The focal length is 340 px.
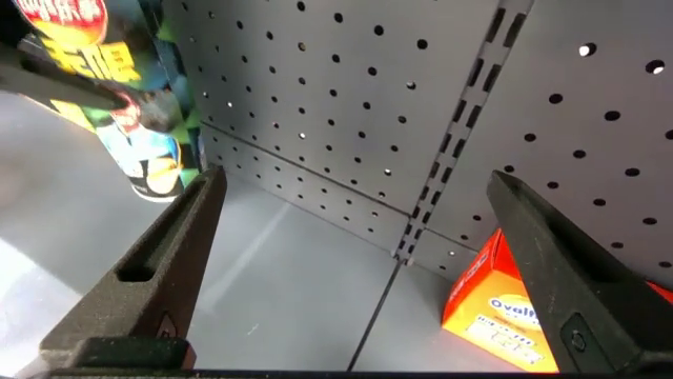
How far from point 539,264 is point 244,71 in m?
0.260

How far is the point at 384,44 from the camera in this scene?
0.215 metres

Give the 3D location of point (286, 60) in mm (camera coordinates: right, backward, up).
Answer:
(-36, -257, 97)

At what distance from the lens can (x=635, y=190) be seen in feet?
0.663

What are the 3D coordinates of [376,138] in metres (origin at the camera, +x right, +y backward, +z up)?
(0.033, -0.266, 0.040)

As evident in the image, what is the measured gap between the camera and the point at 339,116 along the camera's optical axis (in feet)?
0.883

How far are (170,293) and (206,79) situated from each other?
0.900 ft

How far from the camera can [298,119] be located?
0.959 feet

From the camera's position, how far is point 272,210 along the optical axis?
36.3cm

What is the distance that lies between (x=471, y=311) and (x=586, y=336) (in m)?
0.192

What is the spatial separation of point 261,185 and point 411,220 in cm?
16.7

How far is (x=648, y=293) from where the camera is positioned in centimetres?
7.5

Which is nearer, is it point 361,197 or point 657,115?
point 657,115

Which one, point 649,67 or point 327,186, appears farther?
point 327,186

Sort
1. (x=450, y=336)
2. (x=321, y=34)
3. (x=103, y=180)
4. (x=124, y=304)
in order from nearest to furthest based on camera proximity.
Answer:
(x=124, y=304) → (x=321, y=34) → (x=450, y=336) → (x=103, y=180)

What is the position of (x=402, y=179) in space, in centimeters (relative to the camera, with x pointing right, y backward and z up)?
(5.5, -28.1, 0.8)

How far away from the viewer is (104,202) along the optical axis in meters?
0.367

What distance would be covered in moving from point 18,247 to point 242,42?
0.955 ft

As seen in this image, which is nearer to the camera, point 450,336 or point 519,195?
point 519,195

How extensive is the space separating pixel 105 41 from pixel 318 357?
0.844ft

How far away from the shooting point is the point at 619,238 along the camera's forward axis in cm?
22.6

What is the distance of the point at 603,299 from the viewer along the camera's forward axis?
0.243ft

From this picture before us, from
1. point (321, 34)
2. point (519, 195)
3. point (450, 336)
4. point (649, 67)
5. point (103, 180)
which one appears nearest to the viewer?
point (519, 195)
